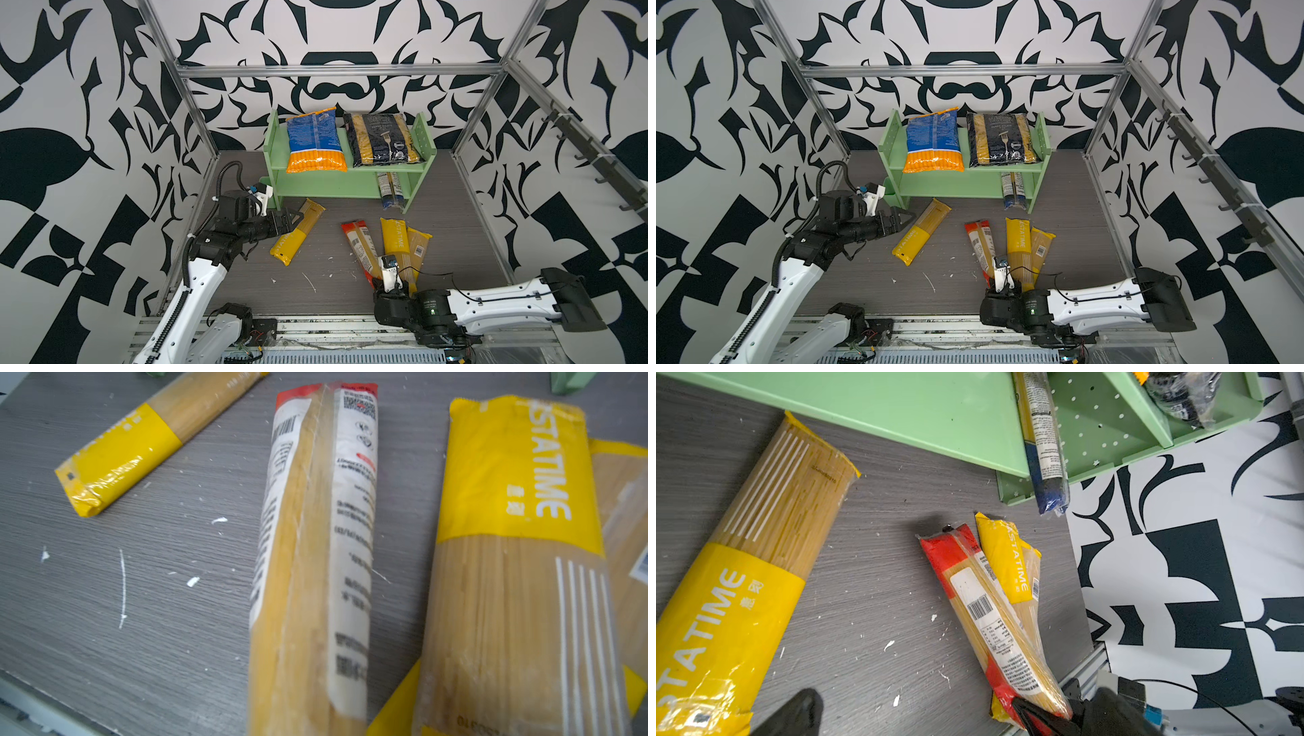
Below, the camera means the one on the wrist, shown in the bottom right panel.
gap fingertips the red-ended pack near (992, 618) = 255 millimeters
